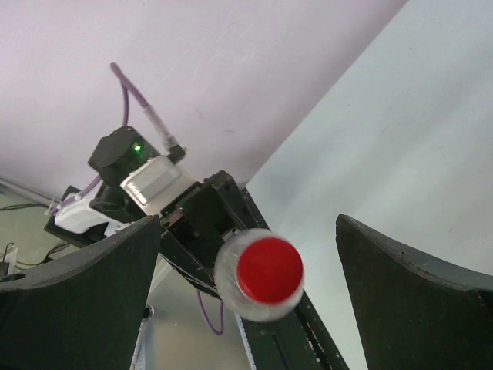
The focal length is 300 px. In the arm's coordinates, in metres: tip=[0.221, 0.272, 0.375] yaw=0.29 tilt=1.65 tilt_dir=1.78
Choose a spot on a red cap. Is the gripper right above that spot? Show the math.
Red cap: at (269, 269)
Where the gripper would land: (473, 368)
Error right in the image ~ -0.001 m
Error up in the image ~ -0.021 m (measured parallel to the ground, though from here the point appears above the landing spot)
Image right, in the arm's axes = (cos(yaw), sin(yaw)) = (cos(0.29), sin(0.29)) = (0.958, 0.286)
Image up, in the arm's axes = (-sin(yaw), cos(yaw)) = (-0.286, 0.958)
Move = error right * image right + error up * image up = -0.001 * (0.958, 0.286) + (-0.021) * (-0.286, 0.958) = (0.005, -0.020) m
Goal = tip + move = (0.221, 0.272) + (0.005, -0.020) = (0.226, 0.252) m
Length of the move = sqrt(0.005**2 + (-0.020)**2) = 0.021 m
Lined up (within 0.02 m)? 0.021 >= 0.02, so no
